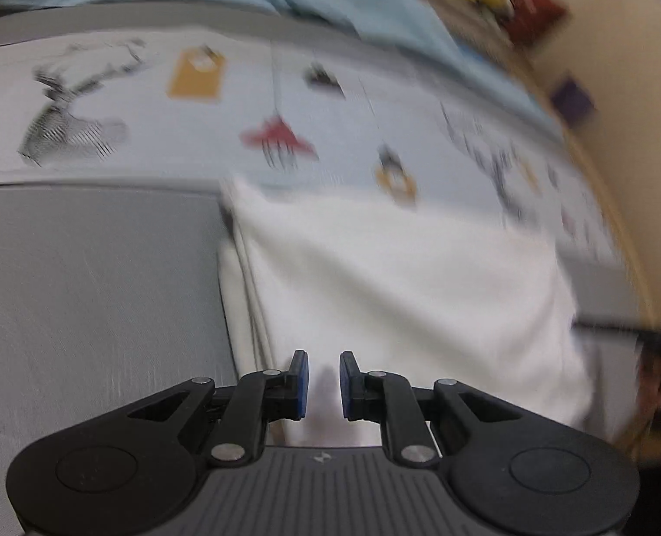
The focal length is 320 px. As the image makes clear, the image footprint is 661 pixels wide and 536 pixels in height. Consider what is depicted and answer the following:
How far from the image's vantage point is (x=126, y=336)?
173mm

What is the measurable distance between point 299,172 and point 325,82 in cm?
19.8

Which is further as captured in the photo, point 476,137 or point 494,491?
point 476,137

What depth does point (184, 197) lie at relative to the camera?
0.234 meters

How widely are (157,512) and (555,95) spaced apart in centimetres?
167.9

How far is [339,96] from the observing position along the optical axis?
1.270ft

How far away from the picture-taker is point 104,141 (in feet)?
0.732

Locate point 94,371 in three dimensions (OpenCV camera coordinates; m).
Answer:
(-0.147, 0.063, 0.154)

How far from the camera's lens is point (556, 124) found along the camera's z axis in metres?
0.904

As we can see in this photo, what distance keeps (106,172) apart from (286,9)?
1.653ft

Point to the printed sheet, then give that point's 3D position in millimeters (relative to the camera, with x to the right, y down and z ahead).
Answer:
(290,107), at (-45, -184, 336)

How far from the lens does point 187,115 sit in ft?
0.896

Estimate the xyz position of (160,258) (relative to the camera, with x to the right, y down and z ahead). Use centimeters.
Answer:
(-12.0, -0.8, 20.5)

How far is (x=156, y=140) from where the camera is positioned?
9.67 inches

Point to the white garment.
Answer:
(398,276)

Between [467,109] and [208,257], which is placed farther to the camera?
[467,109]

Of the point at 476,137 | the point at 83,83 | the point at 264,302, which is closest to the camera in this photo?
the point at 264,302

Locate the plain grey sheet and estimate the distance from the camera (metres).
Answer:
(99,285), 0.178 metres

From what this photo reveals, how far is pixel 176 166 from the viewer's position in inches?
9.55

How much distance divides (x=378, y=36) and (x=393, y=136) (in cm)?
35.3
